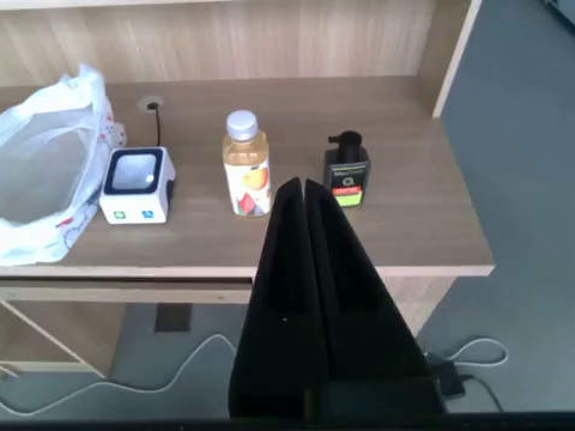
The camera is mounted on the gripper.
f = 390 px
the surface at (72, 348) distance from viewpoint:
95cm
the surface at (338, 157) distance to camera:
55cm
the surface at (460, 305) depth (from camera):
139cm
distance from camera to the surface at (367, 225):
62cm
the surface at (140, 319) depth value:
118cm
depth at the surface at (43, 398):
106cm
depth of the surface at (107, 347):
111cm
